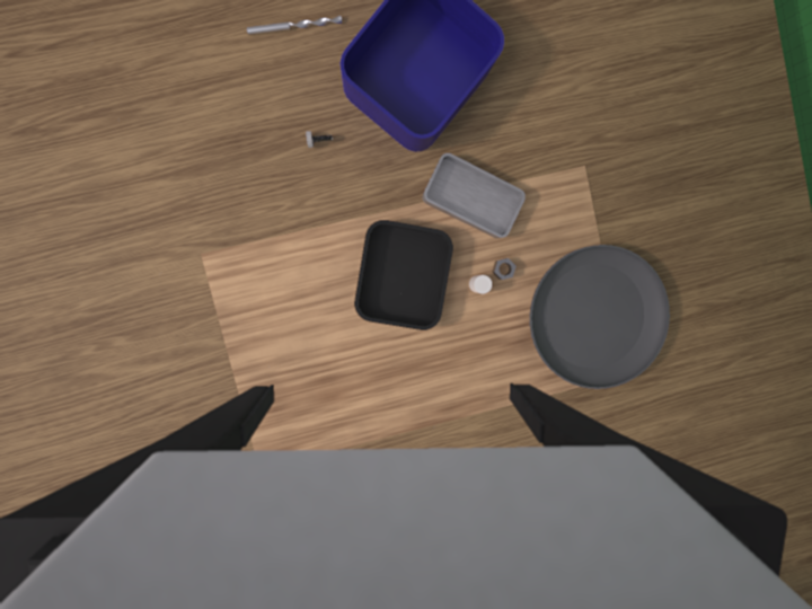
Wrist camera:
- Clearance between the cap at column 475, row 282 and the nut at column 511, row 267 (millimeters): 10
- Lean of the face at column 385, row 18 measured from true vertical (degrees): 1
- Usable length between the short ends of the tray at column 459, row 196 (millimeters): 86
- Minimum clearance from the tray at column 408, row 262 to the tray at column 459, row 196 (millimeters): 19
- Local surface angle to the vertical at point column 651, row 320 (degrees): 66
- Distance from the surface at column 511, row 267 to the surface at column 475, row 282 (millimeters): 43
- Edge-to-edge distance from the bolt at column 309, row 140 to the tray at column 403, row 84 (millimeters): 37
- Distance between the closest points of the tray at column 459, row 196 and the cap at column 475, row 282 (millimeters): 40
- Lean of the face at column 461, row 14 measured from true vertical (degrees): 0
